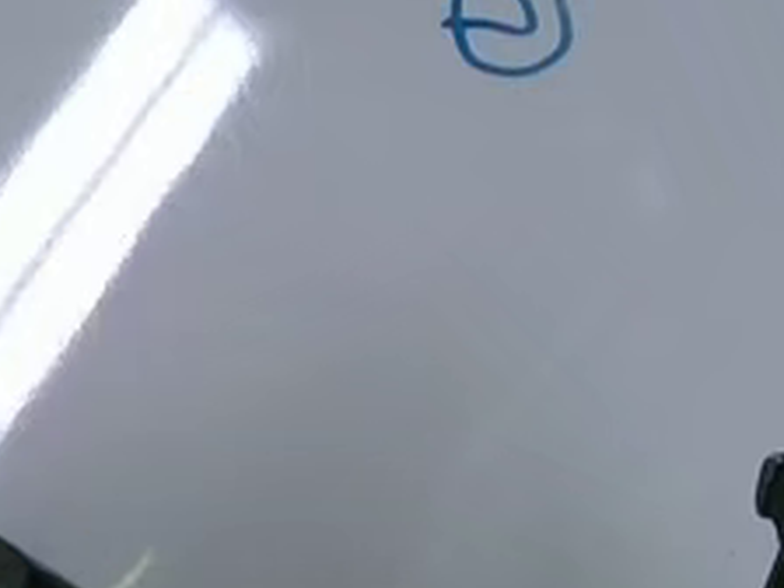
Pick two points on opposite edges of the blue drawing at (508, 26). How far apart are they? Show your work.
Physical size ≈ 2.1 cm
Endpoints: (454, 4), (568, 50)
Size in pixels = √((568 − 454)² + (50 − 4)²) = 123 px
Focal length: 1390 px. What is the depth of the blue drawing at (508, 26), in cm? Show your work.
Distance = focal length × physical size / size in pixels = 1390 × 2.1 / 123 = 23.7 cm
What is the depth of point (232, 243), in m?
0.201
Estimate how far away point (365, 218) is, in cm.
20.9
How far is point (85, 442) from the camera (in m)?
0.185
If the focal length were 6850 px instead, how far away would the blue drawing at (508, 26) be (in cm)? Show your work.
Distance = focal length × physical size / size in pixels = 6850 × 2.1 / 123 = 117.0 cm
